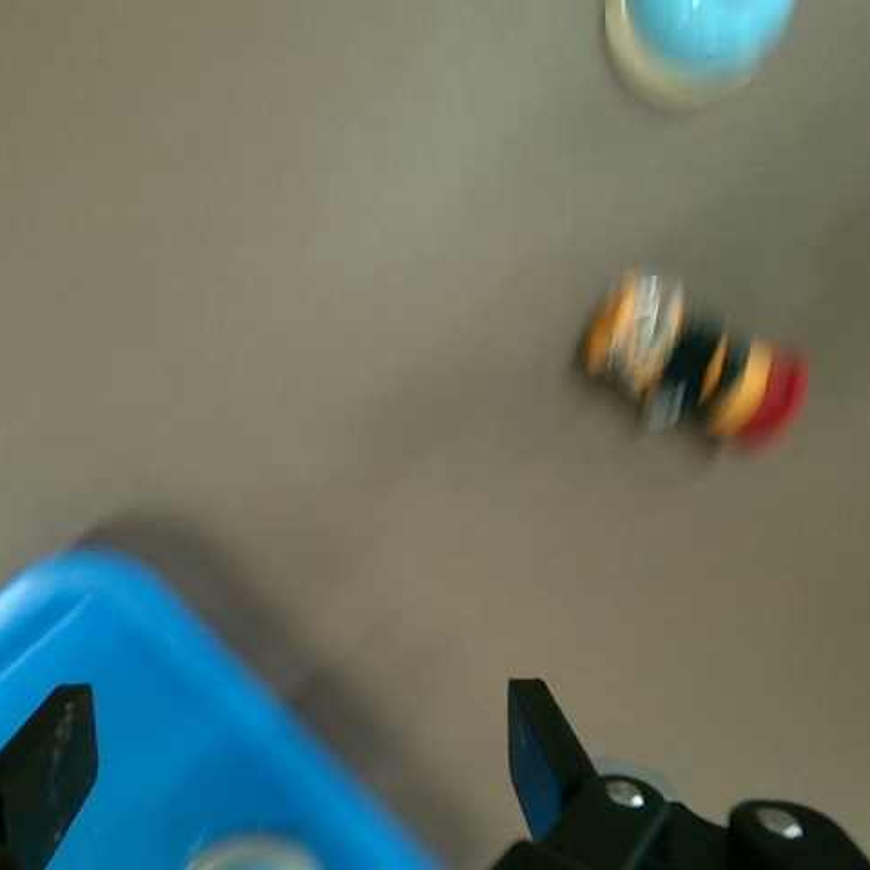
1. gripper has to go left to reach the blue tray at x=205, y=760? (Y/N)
Y.
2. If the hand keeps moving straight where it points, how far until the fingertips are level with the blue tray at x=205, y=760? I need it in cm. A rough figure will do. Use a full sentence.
The blue tray at x=205, y=760 lies ahead of the gripper tips, along the gripper axis, by 11 cm.
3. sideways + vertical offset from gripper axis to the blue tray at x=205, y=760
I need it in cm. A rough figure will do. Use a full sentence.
The alignment correction needed for the blue tray at x=205, y=760 in the gripper frame is 5 cm to the left and 9 cm down.
